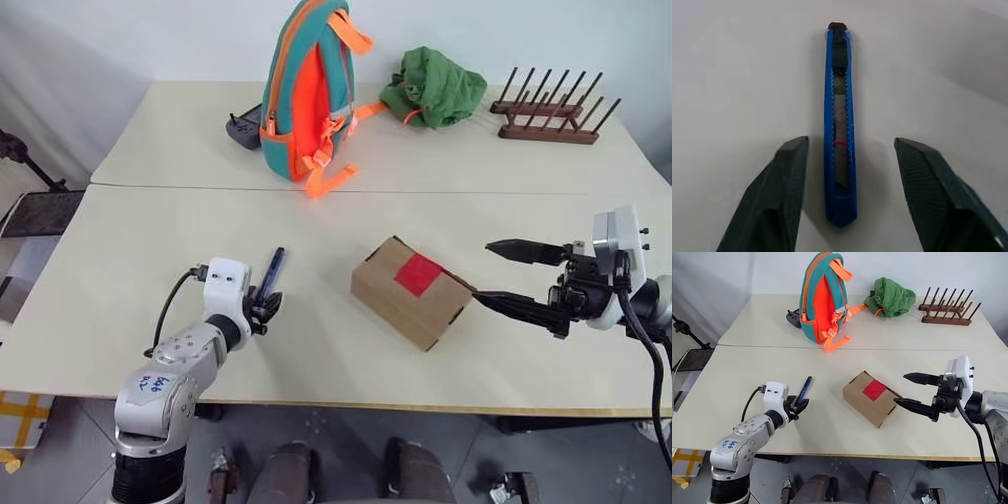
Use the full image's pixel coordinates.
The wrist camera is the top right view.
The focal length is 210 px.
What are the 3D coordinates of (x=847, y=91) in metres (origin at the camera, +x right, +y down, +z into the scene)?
(0.004, -0.020, 0.115)

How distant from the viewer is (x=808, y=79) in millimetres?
123

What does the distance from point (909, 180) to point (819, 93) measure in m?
0.07

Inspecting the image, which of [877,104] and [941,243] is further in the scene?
[877,104]

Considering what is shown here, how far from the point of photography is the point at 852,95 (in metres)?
0.12

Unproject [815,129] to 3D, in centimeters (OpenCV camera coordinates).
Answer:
(-1.3, 0.1, 10.9)

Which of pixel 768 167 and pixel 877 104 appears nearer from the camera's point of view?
pixel 768 167

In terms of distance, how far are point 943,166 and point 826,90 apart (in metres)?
0.07

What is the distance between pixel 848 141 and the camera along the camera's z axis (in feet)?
0.34

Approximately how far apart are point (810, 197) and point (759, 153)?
33 millimetres

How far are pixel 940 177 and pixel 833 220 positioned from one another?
0.05 m

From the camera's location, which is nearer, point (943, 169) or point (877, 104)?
point (943, 169)

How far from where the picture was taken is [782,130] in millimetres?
108

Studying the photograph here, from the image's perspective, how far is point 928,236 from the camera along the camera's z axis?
70mm

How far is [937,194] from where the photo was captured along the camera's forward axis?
0.06 metres

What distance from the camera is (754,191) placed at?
2.53 inches

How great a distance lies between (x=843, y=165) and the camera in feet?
0.33
